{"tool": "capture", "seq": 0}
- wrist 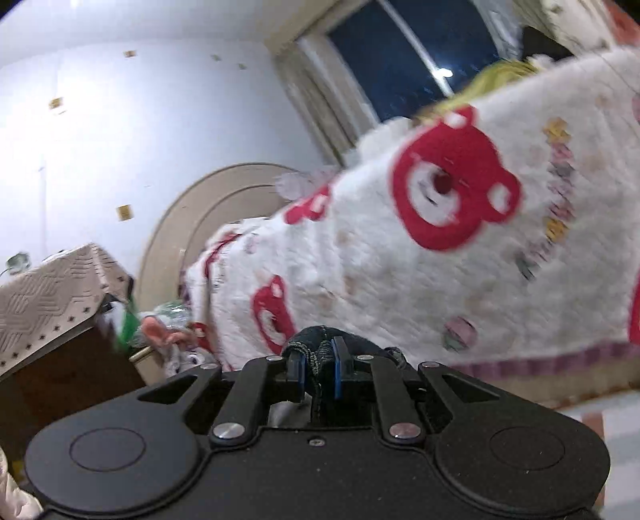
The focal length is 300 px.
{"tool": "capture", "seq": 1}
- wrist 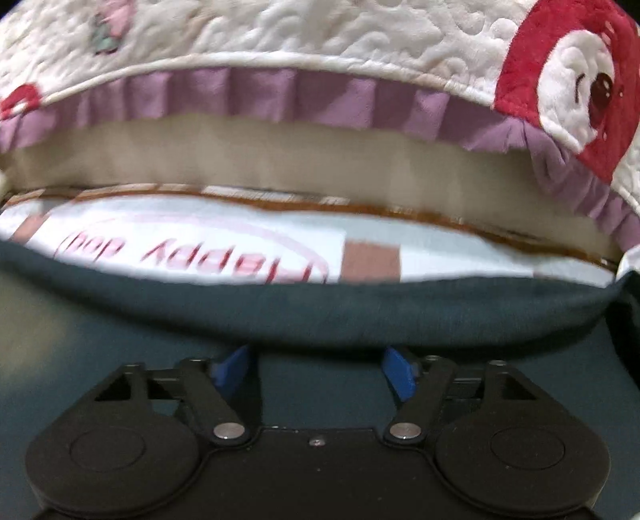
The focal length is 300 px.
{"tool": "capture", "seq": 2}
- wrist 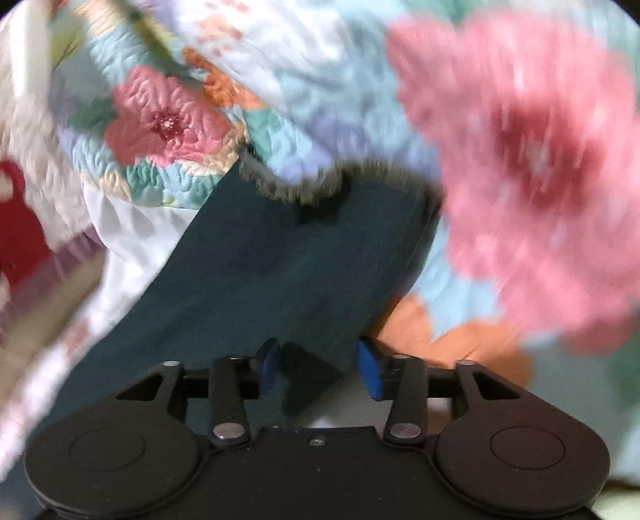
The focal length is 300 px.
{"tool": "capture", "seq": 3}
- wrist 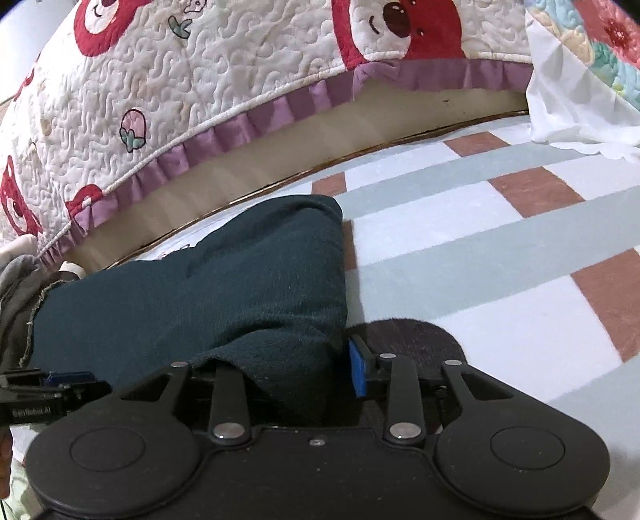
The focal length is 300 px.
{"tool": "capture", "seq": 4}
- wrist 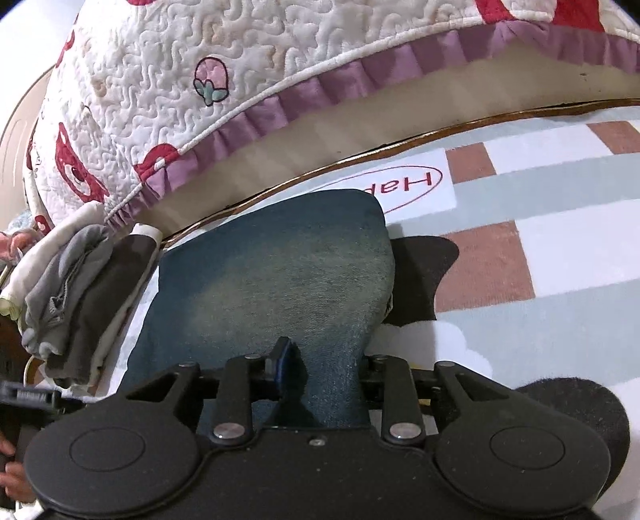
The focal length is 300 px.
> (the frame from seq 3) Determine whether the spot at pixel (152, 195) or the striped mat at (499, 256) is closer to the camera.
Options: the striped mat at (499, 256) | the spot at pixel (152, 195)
the striped mat at (499, 256)
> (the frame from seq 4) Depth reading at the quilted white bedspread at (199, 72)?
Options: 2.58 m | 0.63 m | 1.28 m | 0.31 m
0.31 m
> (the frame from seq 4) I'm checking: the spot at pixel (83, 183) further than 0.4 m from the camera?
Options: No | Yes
Yes
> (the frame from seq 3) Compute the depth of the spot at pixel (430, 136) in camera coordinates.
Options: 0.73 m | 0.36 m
0.36 m
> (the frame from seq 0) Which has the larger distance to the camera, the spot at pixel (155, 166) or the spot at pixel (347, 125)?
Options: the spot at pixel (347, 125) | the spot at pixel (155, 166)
the spot at pixel (347, 125)
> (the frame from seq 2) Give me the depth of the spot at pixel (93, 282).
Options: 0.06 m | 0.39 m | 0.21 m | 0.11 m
0.39 m
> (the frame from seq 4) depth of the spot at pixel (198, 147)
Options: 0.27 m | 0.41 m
0.41 m
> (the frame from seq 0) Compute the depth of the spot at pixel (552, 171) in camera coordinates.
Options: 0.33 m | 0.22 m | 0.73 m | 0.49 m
0.33 m
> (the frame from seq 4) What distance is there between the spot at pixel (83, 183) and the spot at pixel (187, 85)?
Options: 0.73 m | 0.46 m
0.46 m
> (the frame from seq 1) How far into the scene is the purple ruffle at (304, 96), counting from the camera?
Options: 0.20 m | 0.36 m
0.20 m
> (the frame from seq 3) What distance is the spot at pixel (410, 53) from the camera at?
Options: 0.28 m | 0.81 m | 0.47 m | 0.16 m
0.28 m
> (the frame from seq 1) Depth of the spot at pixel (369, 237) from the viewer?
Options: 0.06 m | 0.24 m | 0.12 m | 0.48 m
0.24 m
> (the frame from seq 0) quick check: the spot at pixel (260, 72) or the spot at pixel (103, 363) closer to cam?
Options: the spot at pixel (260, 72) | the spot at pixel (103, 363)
the spot at pixel (103, 363)
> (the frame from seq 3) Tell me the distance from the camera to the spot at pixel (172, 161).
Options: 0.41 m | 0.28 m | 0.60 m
0.41 m
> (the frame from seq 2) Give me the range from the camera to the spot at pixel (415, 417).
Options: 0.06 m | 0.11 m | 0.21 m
0.06 m
